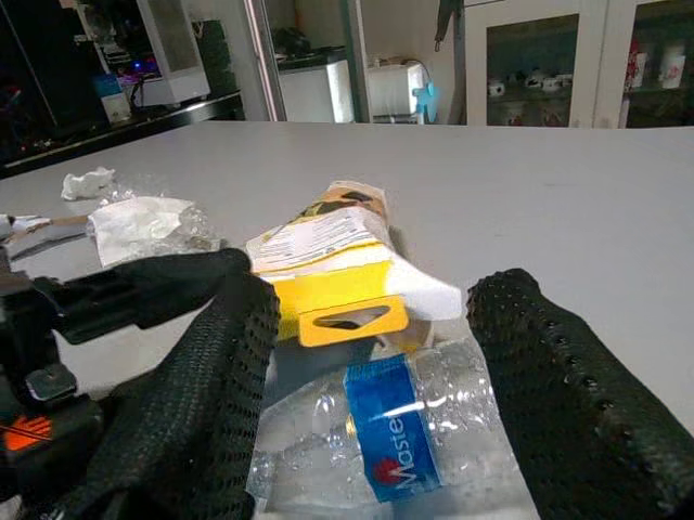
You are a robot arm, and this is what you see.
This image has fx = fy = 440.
How far away does the spot at x=619, y=41 sit from the point where this was shot?
Options: 983mm | 1394mm | 1975mm
983mm
Can you see whether the spot at x=234, y=234 or the spot at x=398, y=386 is farther from the camera?
Options: the spot at x=398, y=386 | the spot at x=234, y=234
the spot at x=234, y=234
Depth estimate for the spot at x=405, y=358, please.
Options: 96mm | 284mm | 165mm | 488mm
165mm
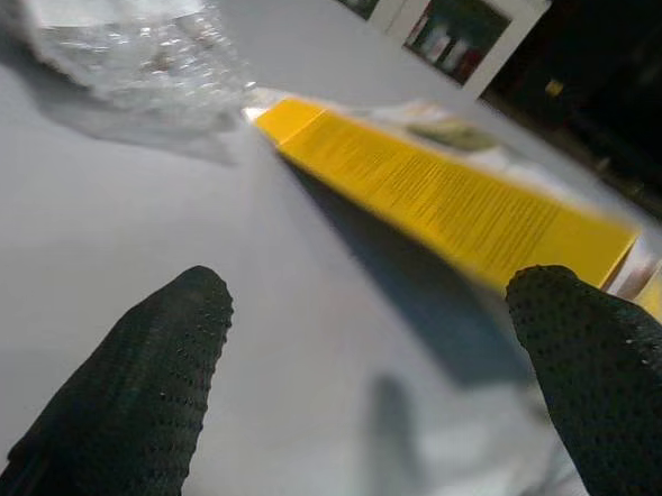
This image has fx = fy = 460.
How far away does the yellow box at x=454, y=203 sit from the point where this was shot?
Options: 178mm | 116mm
178mm
Can you see whether the spot at x=274, y=413 or the spot at x=595, y=383 is farther from the camera?
Options: the spot at x=274, y=413 | the spot at x=595, y=383
the spot at x=274, y=413
Depth estimate for the spot at x=631, y=387, please.
Options: 66mm | 30mm | 45mm | 21mm
66mm
